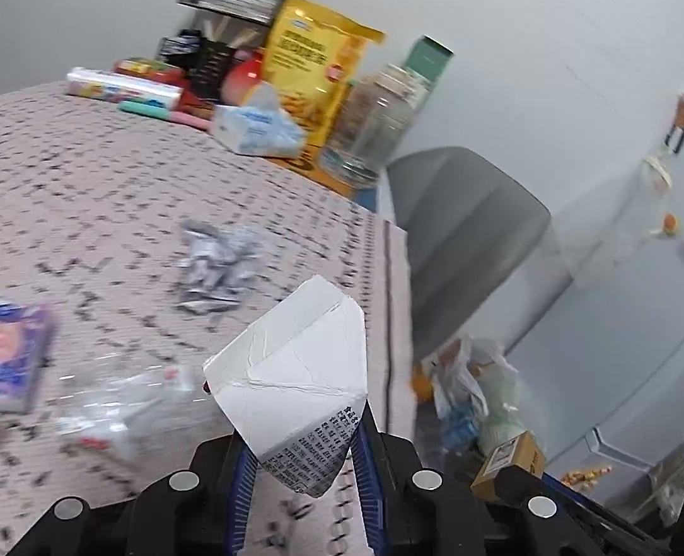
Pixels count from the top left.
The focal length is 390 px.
1. Say which is nearer to the lens: point x=427, y=437 or point x=365, y=28. Tell me briefly.
Closer: point x=365, y=28
2. Camera-to-point x=384, y=242 range? Tell me briefly.
About 55.2 cm from the camera.
3. How far off is point x=525, y=440 from whoever took this picture? Tell me briefly.
Estimated at 19.9 cm.
4. How far is point x=71, y=337 from me, looking through this camera? Answer in a sentence.
It's 19.7 cm away.
5. Point x=11, y=99 further away than point x=46, y=359?
Yes.
6. For the log: distance between point x=365, y=28 and point x=384, y=242? Tell me briefly.
roughly 42.5 cm
